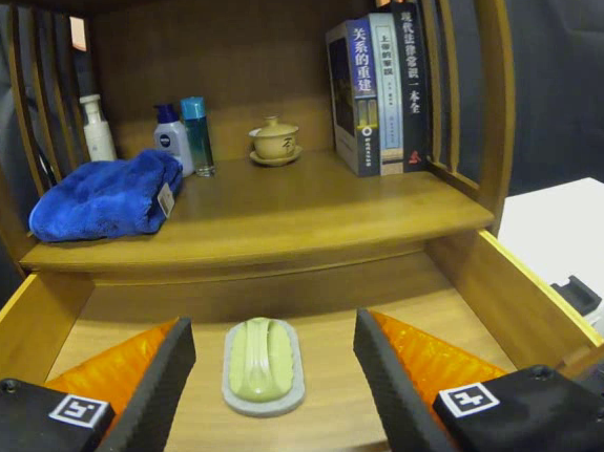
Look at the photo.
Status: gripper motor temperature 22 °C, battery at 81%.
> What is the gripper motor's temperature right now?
The gripper motor is at 22 °C.
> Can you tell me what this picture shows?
Two gripper fingers with orange pads reach toward a pale green object with a grey rim, below a wooden shelf holding a towel, bottles, a lidded cup and some books.
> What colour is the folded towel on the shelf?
Bright blue
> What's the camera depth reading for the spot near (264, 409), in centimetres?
27
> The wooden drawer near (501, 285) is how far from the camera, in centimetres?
31
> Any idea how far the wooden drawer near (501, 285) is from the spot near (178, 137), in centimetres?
53
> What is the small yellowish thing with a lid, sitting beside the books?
It's a lidded cup resting on a saucer.
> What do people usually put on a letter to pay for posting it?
A postage stamp
